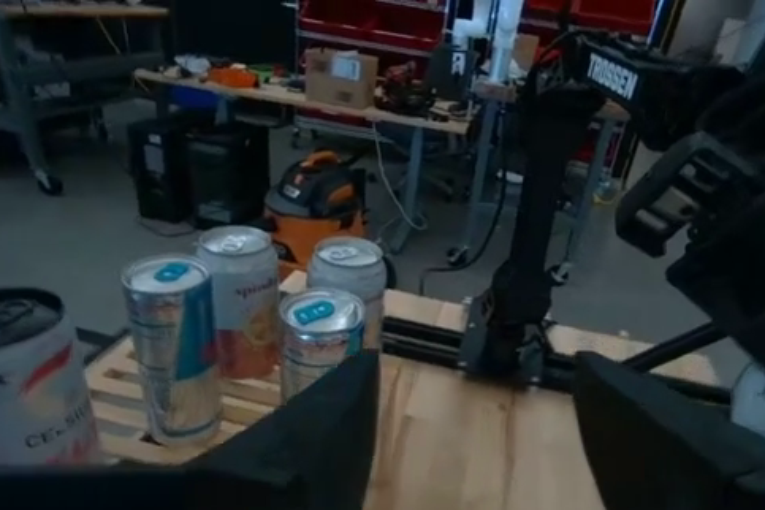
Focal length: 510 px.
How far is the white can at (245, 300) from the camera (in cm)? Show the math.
Actual size: about 13.0 cm
Edges: (231, 226), (260, 376)
Size in pixels = sqrt((260 - 231)^2 + (376 - 226)^2) = 153 px
Distance = focal length * actual size / size in pixels = 510 * 13.0 / 153 = 43.3 cm
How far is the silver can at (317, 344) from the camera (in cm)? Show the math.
Actual size: about 4.7 cm
Edges: (282, 344), (361, 344)
Size in pixels = 361 - 282 = 79 px
Distance = focal length * actual size / size in pixels = 510 * 4.7 / 79 = 30.3 cm
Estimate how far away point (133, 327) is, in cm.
32.7
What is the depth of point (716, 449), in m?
0.065
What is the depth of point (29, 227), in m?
2.729
